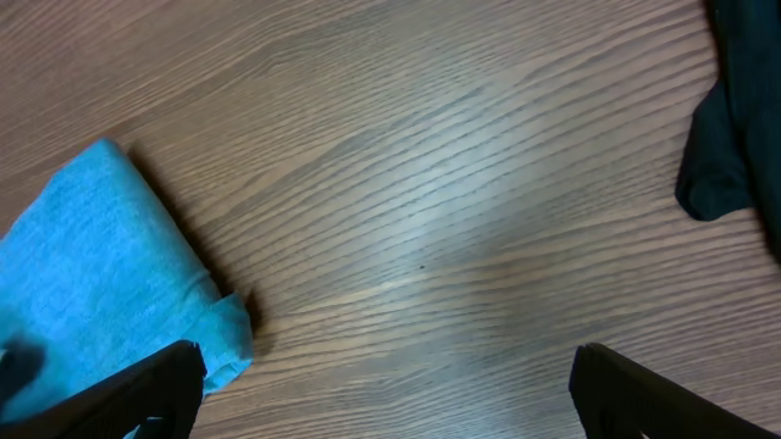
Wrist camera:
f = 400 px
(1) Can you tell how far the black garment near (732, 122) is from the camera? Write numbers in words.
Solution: twenty-five centimetres
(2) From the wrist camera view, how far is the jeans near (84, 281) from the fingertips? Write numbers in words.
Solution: thirty-four centimetres
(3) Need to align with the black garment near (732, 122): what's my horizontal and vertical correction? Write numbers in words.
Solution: twenty-two centimetres to the right / two centimetres up
